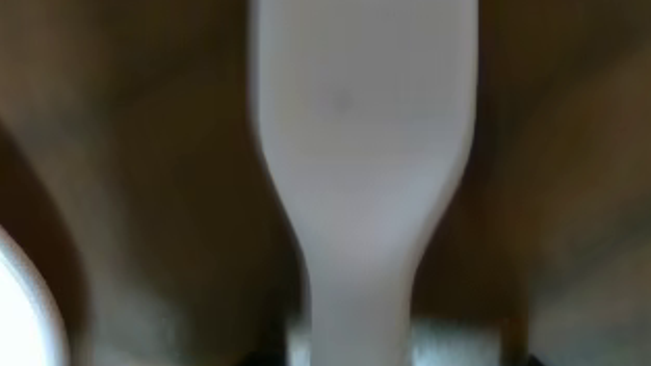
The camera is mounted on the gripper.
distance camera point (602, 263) Around 8.9 centimeters
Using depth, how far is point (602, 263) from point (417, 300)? Around 2.6 centimeters
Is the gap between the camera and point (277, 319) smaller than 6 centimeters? No
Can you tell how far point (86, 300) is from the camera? Around 9.7 centimeters
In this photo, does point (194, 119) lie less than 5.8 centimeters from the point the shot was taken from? No
